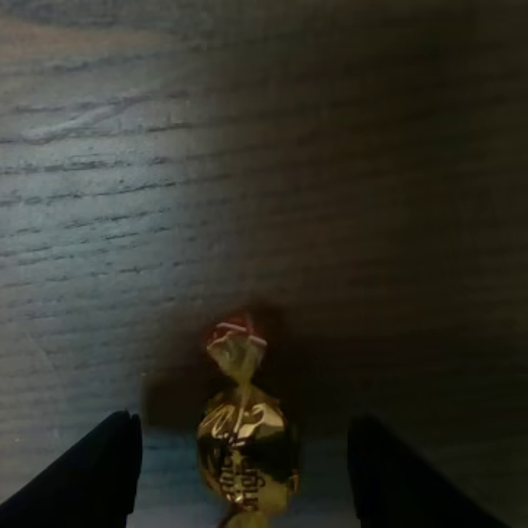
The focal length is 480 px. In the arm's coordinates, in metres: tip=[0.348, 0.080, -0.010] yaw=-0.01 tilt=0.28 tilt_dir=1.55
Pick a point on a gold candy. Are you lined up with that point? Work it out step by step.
Gold candy: pixel (247, 439)
Spot straight below the gripper: (252, 416)
Gap right in the image: about -0.001 m
Gap up in the image: about 0.001 m
Image right, in the arm's axes = (cos(yaw), sin(yaw)) = (cos(-0.01), sin(-0.01)) = (1.000, -0.010)
Image up, in the arm's axes = (-sin(yaw), cos(yaw)) = (0.010, 1.000)
Move = gap right * image right + gap up * image up = -0.001 * (1.000, -0.010) + 0.001 * (0.010, 1.000) = (-0.001, 0.001) m
Target = tip + move = (0.348, 0.080) + (-0.001, 0.001) = (0.347, 0.081) m
Length of the move = sqrt((-0.001)^2 + 0.001^2) = 0.001 m
Lined up (within 0.02 m)? 0.001 < 0.02, so yes
